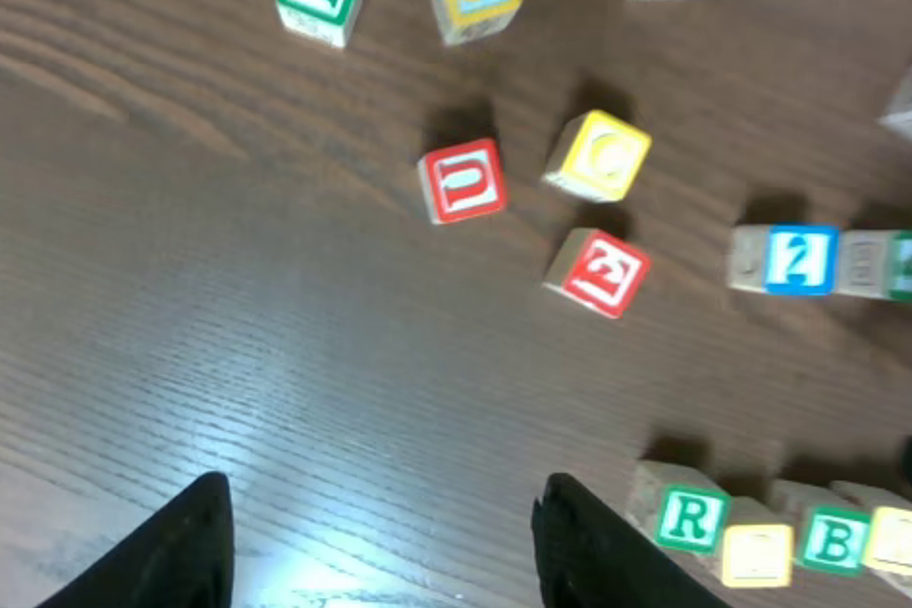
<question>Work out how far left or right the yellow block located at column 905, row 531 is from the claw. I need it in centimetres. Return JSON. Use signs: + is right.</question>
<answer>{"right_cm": 24.1}</answer>
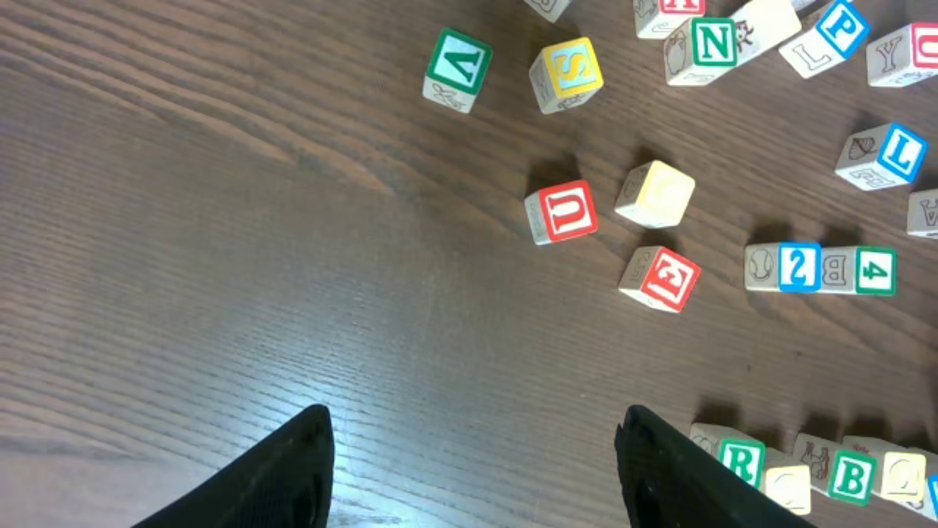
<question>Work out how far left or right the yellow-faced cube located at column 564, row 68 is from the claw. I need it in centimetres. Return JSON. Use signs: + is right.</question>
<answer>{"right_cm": 5.3}</answer>
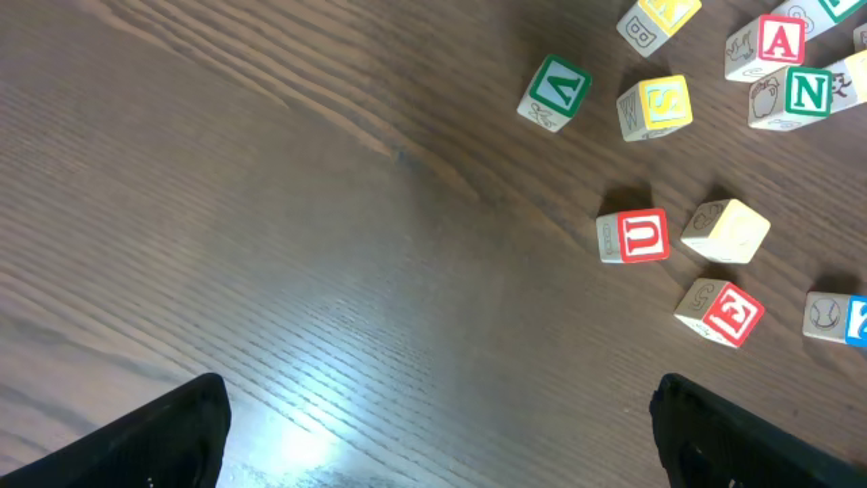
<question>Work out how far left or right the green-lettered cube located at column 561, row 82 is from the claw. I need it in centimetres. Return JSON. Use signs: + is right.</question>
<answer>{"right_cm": 7.4}</answer>
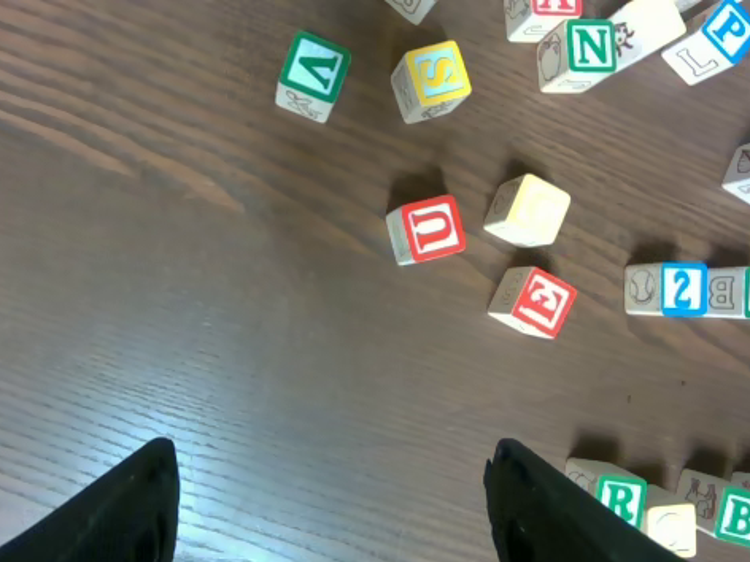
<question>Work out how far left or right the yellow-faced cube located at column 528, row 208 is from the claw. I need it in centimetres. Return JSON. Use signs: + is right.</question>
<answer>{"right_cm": 10.6}</answer>
